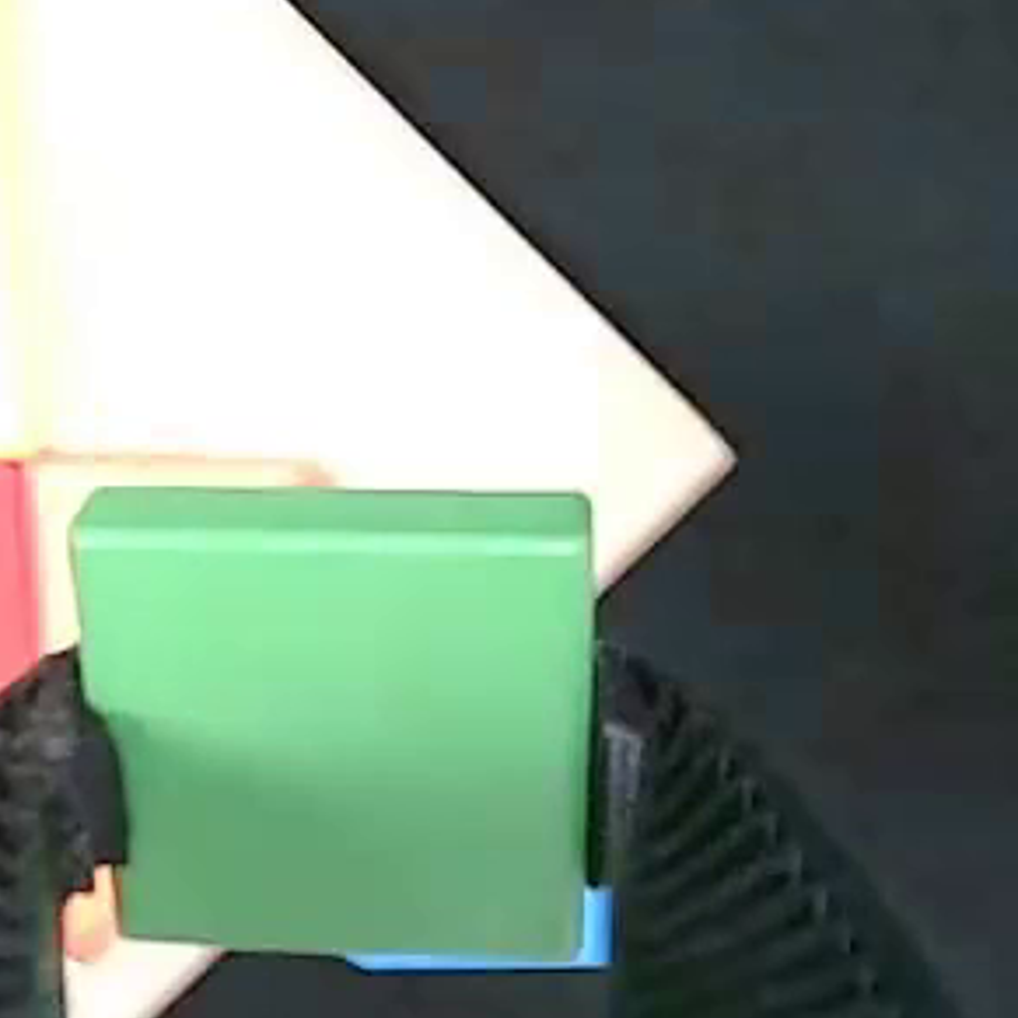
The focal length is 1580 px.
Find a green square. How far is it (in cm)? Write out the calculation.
Location: (341, 680)
Edges: (107, 718), (589, 726)
Apparent size = sqrt((589 - 107)^2 + (726 - 718)^2) = 482 px
Real size ≈ 3.6 cm
Distance = focal length * real size / apparent size = 1580 * 3.6 / 482 = 11.8 cm
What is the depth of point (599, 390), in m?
0.201
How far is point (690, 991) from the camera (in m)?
0.094
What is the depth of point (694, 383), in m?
0.203
